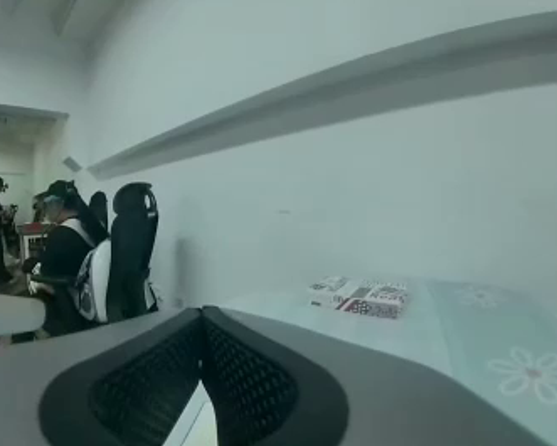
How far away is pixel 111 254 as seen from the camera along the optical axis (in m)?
1.088

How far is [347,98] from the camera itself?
0.945 metres

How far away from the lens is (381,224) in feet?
3.072

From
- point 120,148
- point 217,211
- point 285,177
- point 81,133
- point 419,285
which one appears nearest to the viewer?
point 419,285

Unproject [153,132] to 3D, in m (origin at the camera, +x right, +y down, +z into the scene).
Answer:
(-0.761, -0.567, 1.383)

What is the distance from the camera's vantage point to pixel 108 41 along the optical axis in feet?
5.797

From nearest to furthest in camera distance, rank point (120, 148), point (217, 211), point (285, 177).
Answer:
point (285, 177)
point (217, 211)
point (120, 148)

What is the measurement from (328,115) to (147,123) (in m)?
1.166

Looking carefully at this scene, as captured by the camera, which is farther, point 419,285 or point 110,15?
point 110,15

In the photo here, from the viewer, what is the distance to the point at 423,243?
86.5cm

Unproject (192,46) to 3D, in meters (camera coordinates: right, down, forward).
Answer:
(-0.430, -0.980, 1.145)

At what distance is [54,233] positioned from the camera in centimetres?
92.8

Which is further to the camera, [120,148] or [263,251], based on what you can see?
[120,148]

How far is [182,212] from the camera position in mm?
1533

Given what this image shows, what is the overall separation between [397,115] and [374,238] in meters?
0.441

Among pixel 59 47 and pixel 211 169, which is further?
pixel 59 47

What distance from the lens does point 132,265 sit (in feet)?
3.720

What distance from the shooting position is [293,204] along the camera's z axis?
111.6 centimetres

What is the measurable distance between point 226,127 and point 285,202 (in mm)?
540

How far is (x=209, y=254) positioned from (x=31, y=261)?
217.1cm

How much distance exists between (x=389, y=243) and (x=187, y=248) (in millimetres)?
1131

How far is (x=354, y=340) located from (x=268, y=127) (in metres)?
0.945

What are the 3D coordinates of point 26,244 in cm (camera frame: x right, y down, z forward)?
(-286.6, 37.2, 204.3)
